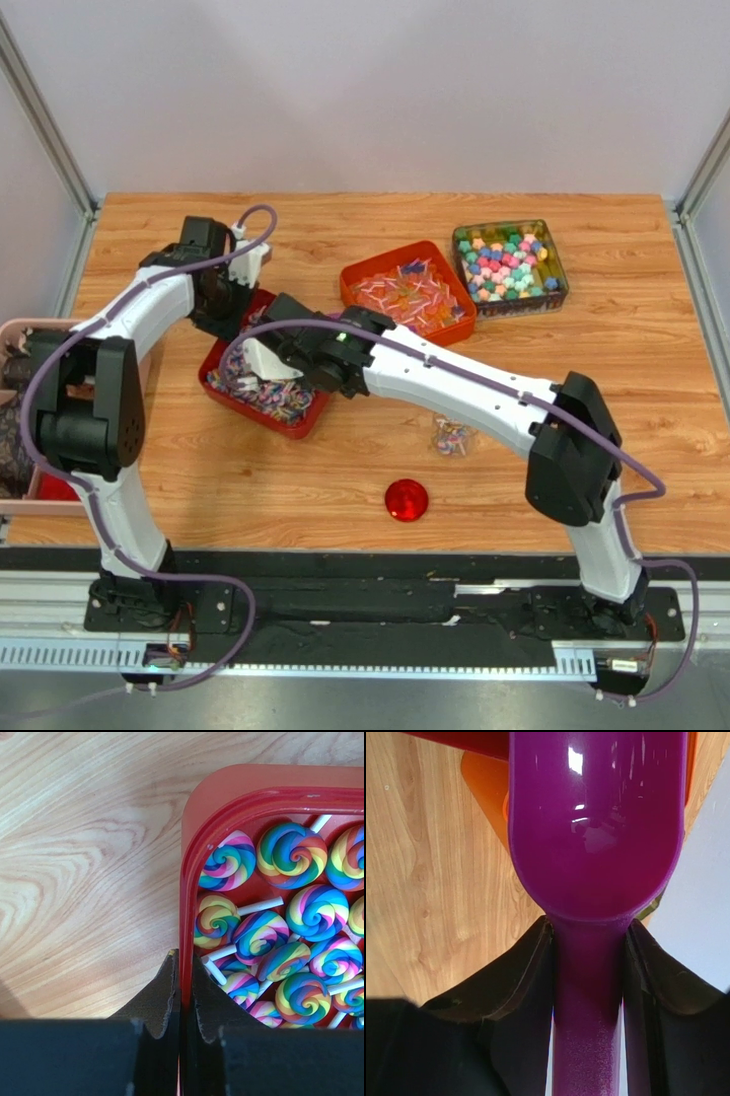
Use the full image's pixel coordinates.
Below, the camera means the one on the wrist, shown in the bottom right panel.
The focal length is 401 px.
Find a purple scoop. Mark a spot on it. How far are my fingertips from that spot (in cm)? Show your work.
Where the fingertips would meet: at (584, 918), depth ≈ 14.9 cm
Purple scoop: at (597, 789), depth ≈ 10.9 cm
Forward = object depth - fingertip depth = 10.9 - 14.9 = -4.0 cm
Right of the fingertips ≈ 0.4 cm
Down from the fingertips ≈ -3.9 cm
Straight-line distance = sqrt(forward^2 + right^2 + down^2) = sqrt((-4.0)^2 + 0.4^2 + (-3.9)^2) = 5.6 cm
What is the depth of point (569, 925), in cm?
11.4
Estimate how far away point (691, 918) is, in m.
0.735
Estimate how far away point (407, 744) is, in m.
0.238
